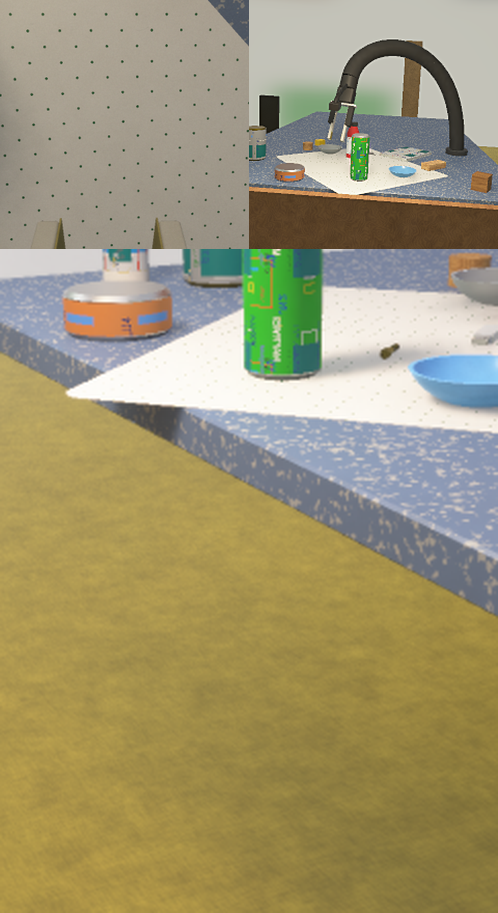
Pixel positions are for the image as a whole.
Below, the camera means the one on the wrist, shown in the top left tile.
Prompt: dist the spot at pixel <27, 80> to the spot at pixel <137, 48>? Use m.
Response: 0.074

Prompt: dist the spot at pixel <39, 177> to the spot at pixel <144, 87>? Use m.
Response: 0.093

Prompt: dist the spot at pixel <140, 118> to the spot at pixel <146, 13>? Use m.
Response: 0.068

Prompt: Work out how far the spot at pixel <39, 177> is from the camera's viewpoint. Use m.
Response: 0.191

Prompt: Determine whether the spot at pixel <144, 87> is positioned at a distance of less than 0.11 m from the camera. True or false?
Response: false

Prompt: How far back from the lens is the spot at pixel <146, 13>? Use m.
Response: 0.188

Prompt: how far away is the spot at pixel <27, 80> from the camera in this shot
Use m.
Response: 0.182

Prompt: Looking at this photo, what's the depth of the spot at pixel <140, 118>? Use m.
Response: 0.196

